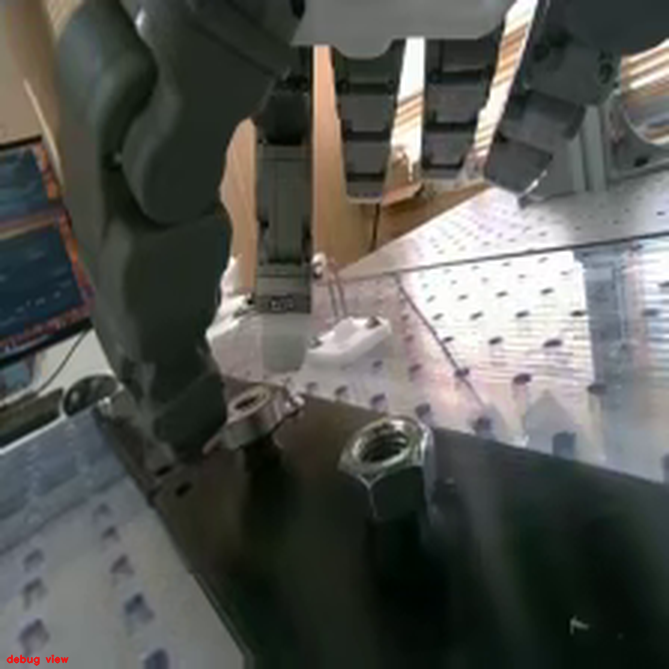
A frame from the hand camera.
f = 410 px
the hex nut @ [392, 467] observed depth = 3.2 inches
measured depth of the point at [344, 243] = 135.1 inches
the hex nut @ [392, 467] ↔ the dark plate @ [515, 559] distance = 1.0 inches
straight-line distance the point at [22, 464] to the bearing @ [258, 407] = 9.4 inches
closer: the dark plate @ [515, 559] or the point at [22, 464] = the dark plate @ [515, 559]
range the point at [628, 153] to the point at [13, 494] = 20.2 inches
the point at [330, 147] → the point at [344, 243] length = 23.6 inches
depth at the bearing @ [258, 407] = 5.4 inches
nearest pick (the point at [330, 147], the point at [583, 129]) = the point at [583, 129]
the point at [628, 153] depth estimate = 14.7 inches
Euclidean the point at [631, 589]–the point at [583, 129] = 16.6 inches
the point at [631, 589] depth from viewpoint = 2.6 inches
